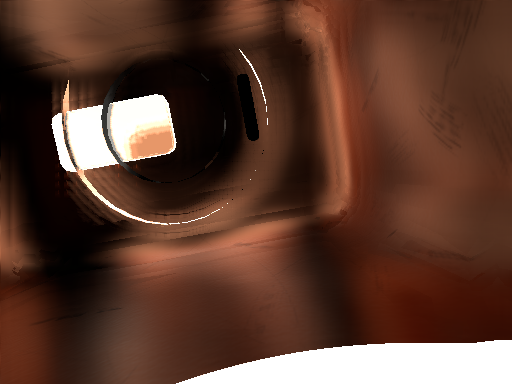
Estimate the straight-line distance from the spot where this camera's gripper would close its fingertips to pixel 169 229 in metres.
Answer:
0.098

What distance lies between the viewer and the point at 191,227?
60 mm

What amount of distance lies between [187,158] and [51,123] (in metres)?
0.029

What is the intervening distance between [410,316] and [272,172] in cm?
4.4

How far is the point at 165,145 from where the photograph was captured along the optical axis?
0.060 metres

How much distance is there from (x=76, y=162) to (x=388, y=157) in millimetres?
58

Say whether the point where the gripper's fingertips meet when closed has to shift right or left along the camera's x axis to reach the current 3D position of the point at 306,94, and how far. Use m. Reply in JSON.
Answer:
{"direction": "right", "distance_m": 0.021}

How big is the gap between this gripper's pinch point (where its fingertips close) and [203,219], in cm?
9.8

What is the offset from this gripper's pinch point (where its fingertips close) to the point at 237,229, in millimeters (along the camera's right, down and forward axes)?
(8, 1, -100)

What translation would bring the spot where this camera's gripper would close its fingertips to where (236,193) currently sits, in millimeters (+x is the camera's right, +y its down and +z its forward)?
(7, -6, -97)

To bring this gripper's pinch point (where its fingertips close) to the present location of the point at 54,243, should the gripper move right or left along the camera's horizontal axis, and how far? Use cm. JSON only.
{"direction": "left", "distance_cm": 3.0}

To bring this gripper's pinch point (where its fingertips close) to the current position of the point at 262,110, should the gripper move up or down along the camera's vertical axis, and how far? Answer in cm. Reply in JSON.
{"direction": "up", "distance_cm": 2.3}

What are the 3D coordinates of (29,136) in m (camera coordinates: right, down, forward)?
(-0.046, -0.011, 0.061)

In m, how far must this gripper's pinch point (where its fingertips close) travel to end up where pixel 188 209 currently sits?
0.097

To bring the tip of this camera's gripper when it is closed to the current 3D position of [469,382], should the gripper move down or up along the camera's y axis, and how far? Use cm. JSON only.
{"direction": "down", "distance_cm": 2.7}

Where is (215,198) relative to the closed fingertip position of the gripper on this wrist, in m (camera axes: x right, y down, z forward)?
(0.003, -0.005, -0.097)

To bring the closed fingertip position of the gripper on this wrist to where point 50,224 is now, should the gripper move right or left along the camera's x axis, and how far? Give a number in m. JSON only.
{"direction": "left", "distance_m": 0.031}

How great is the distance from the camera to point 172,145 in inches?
2.37

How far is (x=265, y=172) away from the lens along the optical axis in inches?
2.41

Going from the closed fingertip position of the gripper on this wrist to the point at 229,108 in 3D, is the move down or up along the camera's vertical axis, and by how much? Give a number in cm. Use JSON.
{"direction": "up", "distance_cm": 2.3}
